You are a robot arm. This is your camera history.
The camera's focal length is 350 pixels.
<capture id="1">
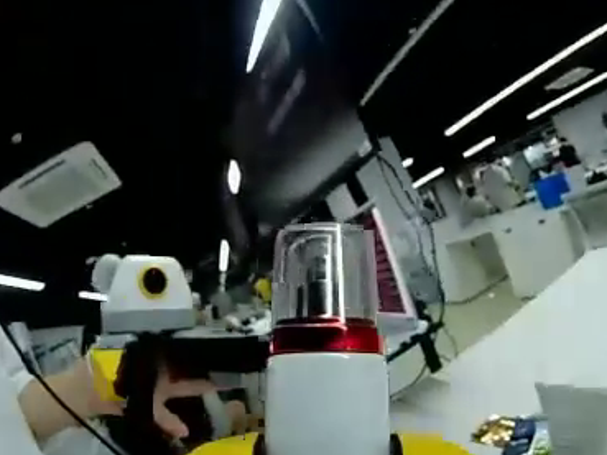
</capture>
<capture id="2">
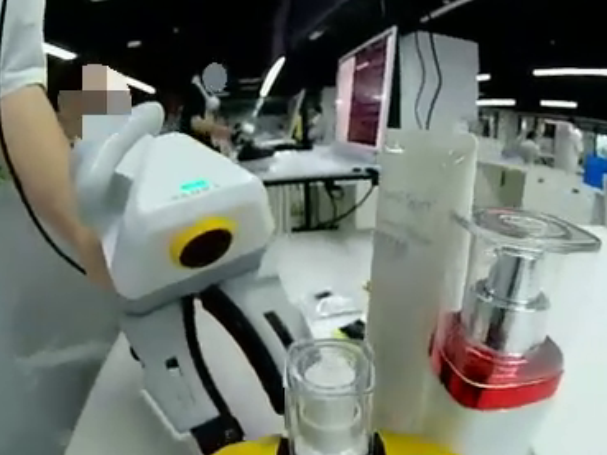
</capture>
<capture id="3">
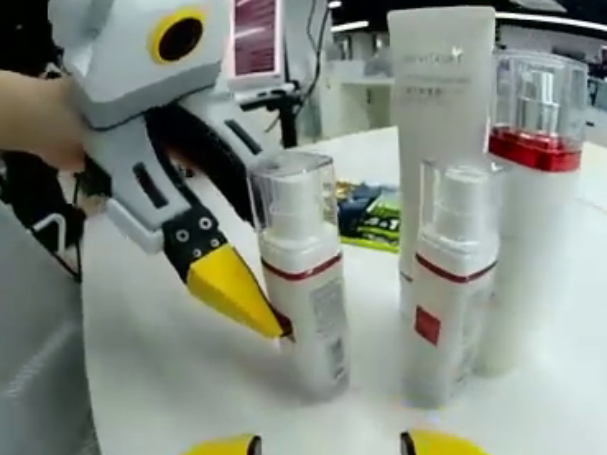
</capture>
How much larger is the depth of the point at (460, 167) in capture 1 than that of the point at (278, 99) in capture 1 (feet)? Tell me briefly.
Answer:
About 15.7 feet further away.
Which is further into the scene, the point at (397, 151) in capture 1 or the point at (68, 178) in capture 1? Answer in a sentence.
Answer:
The point at (397, 151) in capture 1 is the more distant one.
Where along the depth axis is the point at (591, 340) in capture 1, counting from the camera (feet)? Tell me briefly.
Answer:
Roughly 1.4 feet.
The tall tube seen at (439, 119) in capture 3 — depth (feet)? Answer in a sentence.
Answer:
It's about 0.5 feet away.
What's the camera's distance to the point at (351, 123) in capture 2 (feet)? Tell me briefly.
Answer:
2.4 feet or so.
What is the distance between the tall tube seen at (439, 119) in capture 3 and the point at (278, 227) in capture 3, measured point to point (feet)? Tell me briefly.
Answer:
Looks like 0.3 feet.
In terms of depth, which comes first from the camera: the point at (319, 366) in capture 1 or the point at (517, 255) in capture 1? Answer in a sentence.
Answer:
The point at (319, 366) in capture 1 is in front.
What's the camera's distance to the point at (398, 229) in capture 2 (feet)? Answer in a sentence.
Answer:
That's 0.4 feet.
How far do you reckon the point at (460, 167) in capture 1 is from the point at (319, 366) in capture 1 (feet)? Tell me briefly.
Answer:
Looks like 20.0 feet.
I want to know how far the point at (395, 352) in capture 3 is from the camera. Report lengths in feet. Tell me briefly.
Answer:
Roughly 0.6 feet from the viewpoint.
